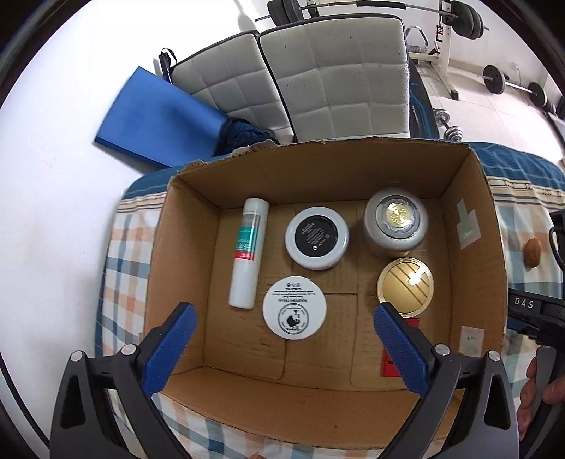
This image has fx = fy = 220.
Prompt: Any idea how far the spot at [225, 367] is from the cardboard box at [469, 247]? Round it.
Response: I'd say 33 cm.

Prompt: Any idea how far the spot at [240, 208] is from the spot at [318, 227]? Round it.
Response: I'd say 13 cm.

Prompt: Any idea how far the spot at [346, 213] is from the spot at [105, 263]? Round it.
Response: I'd say 58 cm.

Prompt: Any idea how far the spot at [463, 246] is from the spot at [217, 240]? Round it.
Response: I'd say 33 cm.

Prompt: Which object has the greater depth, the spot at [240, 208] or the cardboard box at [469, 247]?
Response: My answer is the spot at [240, 208].

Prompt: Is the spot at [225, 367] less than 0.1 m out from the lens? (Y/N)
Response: N

